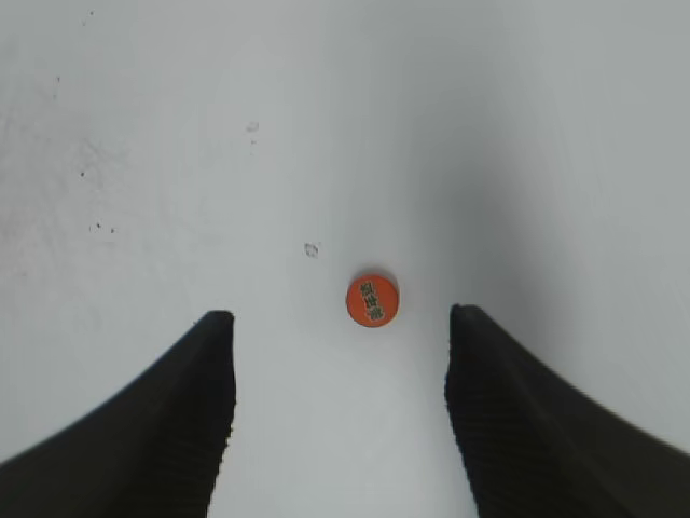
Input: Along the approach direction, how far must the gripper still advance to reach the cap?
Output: 13.7 centimeters
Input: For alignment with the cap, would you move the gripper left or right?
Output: Right
